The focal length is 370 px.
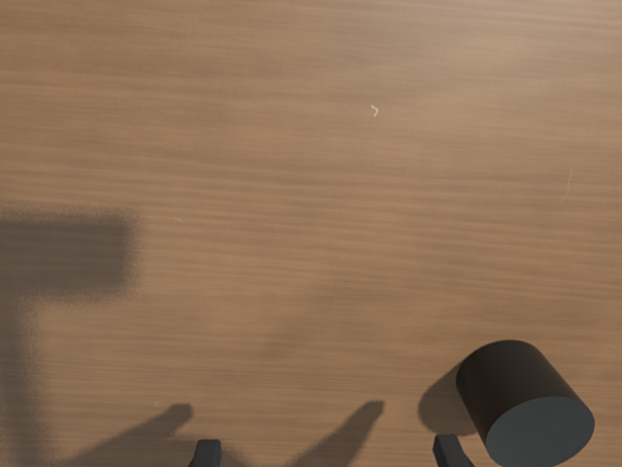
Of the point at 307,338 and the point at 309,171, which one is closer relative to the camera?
the point at 309,171

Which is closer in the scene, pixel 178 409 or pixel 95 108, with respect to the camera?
pixel 95 108

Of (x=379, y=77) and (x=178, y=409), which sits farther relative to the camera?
(x=178, y=409)

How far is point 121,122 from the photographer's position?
119 mm

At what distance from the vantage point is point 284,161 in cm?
12.5

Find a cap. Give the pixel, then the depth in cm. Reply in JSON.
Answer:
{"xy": [523, 406], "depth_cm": 13.1}

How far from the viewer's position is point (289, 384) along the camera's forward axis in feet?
0.541

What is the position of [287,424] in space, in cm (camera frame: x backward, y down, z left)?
(-17.5, 9.0, 1.1)

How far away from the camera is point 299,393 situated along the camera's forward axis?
0.548 feet

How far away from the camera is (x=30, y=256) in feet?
0.450

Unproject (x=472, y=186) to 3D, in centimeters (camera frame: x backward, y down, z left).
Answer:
(-13.0, -1.7, -5.7)

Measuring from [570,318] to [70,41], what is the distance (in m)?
0.205

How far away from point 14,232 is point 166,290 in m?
0.057

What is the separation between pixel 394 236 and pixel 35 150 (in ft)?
0.412

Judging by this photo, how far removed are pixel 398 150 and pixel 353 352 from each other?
87 millimetres

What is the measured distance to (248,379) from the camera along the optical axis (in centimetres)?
16.3

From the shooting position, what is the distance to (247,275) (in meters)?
0.142

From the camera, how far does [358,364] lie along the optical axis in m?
0.161
